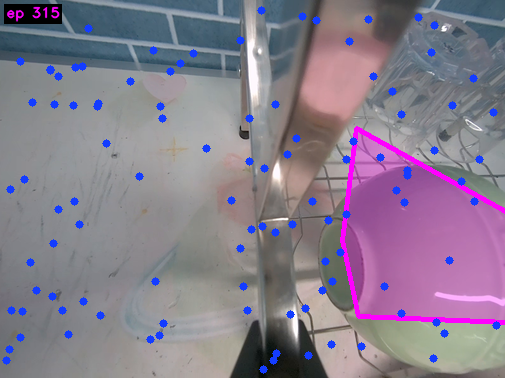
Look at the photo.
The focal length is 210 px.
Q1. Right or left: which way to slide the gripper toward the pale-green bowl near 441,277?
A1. Right

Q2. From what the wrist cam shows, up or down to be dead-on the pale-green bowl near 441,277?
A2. Up

